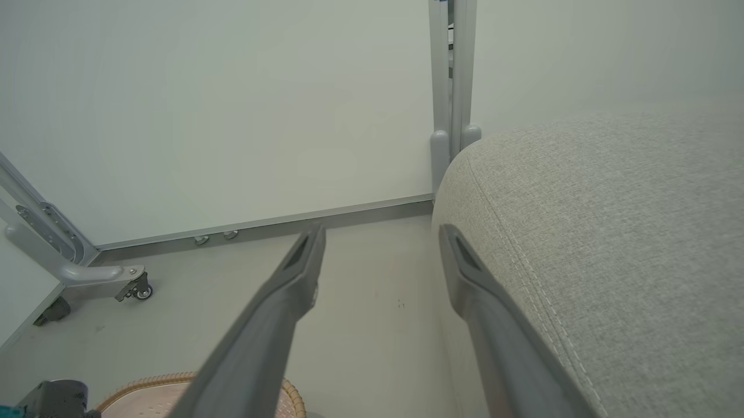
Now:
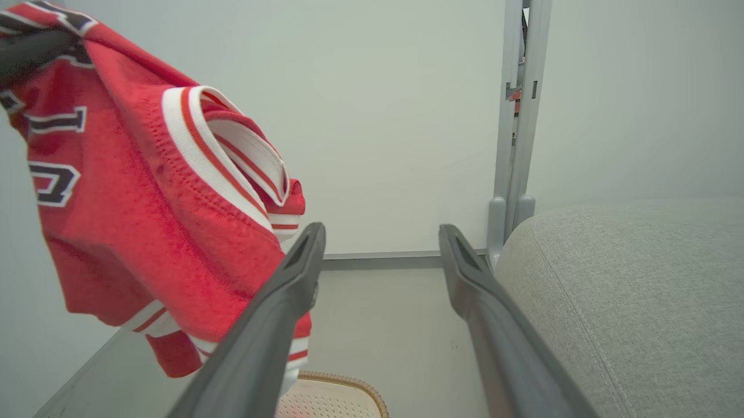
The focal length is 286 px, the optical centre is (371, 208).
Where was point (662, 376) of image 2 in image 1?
[656, 362]
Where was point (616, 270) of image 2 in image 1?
[576, 198]
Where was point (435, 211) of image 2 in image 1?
[370, 155]
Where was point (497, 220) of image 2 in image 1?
[441, 159]
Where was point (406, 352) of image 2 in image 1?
[347, 319]
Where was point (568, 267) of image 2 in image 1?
[512, 202]
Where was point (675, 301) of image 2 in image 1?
[663, 234]
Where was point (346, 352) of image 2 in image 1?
hidden
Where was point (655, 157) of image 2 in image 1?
[610, 67]
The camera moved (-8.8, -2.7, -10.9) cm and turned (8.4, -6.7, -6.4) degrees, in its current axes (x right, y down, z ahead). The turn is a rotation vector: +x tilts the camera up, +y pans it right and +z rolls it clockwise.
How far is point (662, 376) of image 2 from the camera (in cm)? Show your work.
Same point in image 1: (656, 362)
Lens distortion: too large to triangulate
Estimated depth ~ 20.5 cm
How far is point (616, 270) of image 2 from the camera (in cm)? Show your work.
Same point in image 1: (576, 198)
Lens distortion: too large to triangulate
Estimated depth ~ 29.6 cm
